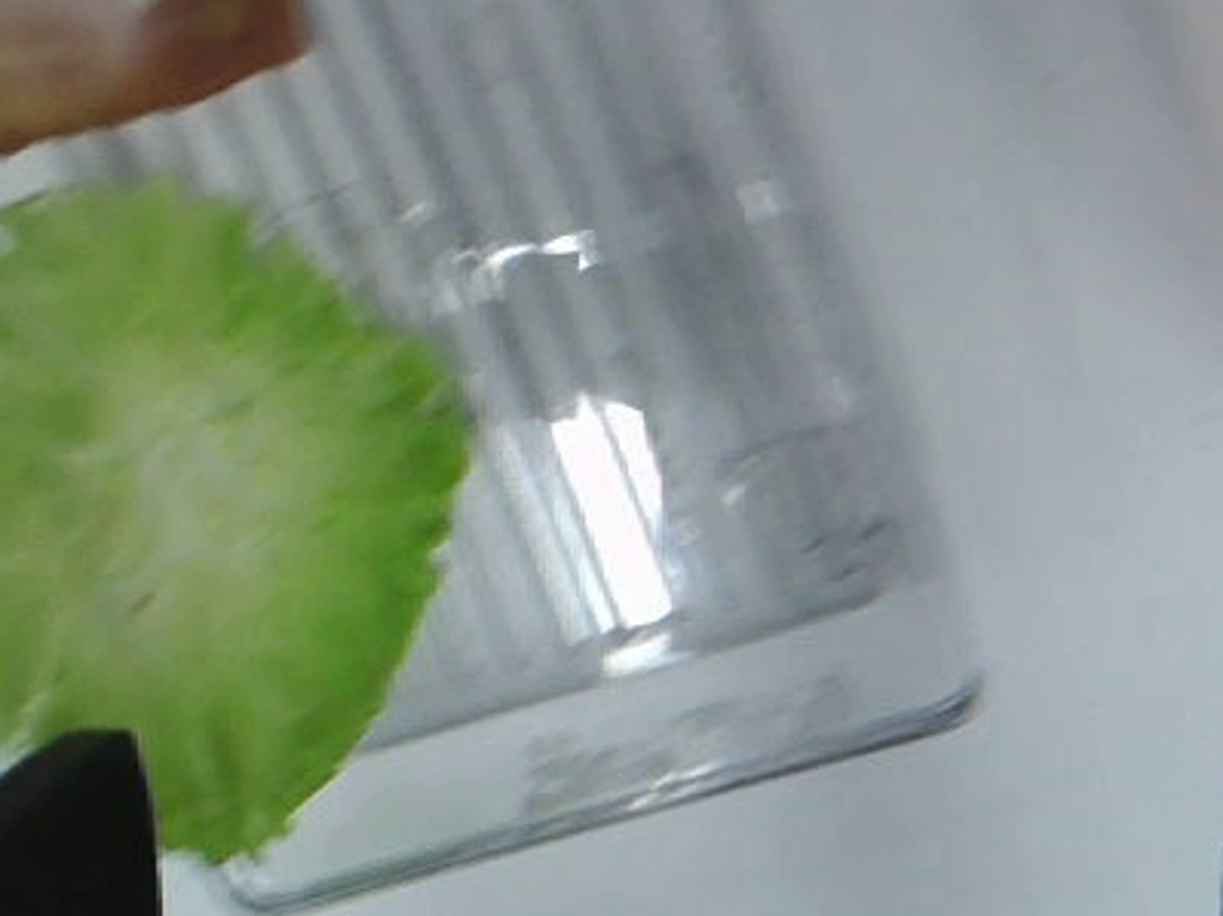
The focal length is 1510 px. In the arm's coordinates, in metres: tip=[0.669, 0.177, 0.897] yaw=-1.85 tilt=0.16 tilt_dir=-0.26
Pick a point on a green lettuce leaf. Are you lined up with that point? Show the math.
Green lettuce leaf: at (154, 476)
Spot straight below the gripper: (676, 420)
Offset right in the image: about -0.087 m
Offset up in the image: about -0.005 m
Image right, in the arm's axes = (cos(yaw), sin(yaw)) = (cos(-1.85), sin(-1.85)) = (-0.276, -0.961)
Image up, in the arm's axes = (-sin(yaw), cos(yaw)) = (0.961, -0.276)
Move = offset right * image right + offset up * image up = -0.087 * (-0.276, -0.961) + (-0.005) * (0.961, -0.276) = (0.019, 0.085) m
Target = tip + move = (0.669, 0.177) + (0.019, 0.085) = (0.688, 0.262) m
Length of the move = sqrt(0.019^2 + 0.085^2) = 0.087 m
Lined up (within 0.02 m)? 0.087 >= 0.02, so no
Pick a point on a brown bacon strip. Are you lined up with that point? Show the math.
Brown bacon strip: at (10, 22)
Spot straight below the gripper: (676, 420)
Offset right in the image: about -0.114 m
Offset up in the image: about 0.068 m
Image right, in the arm's axes = (cos(yaw), sin(yaw)) = (cos(-1.85), sin(-1.85)) = (-0.276, -0.961)
Image up, in the arm's axes = (-sin(yaw), cos(yaw)) = (0.961, -0.276)
Move = offset right * image right + offset up * image up = -0.114 * (-0.276, -0.961) + 0.068 * (0.961, -0.276) = (0.097, 0.091) m
Target = tip + move = (0.669, 0.177) + (0.097, 0.091) = (0.766, 0.268) m
Length of the move = sqrt(0.097^2 + 0.091^2) = 0.133 m
Lined up (within 0.02 m)? 0.133 >= 0.02, so no
